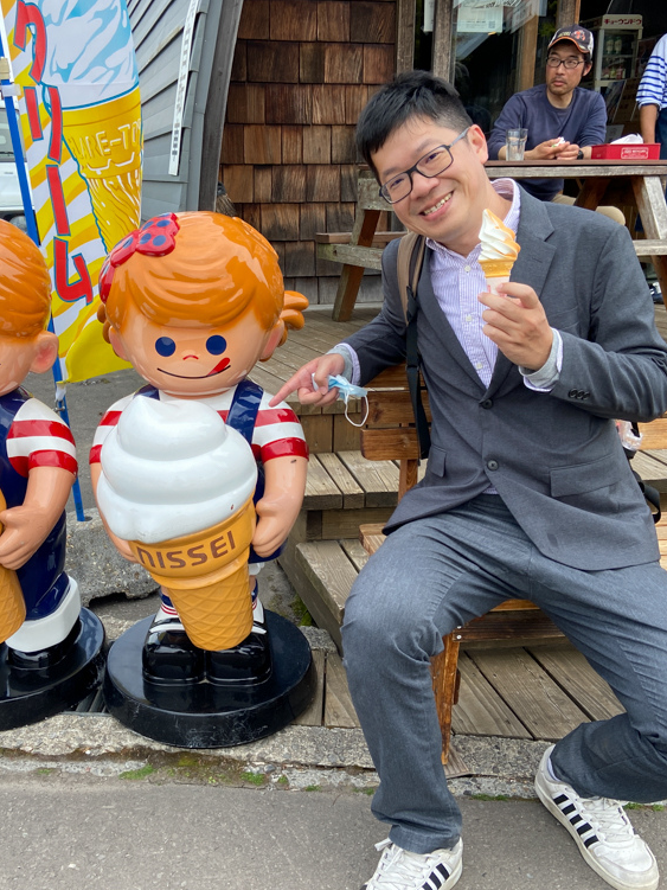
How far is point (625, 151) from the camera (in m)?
3.81
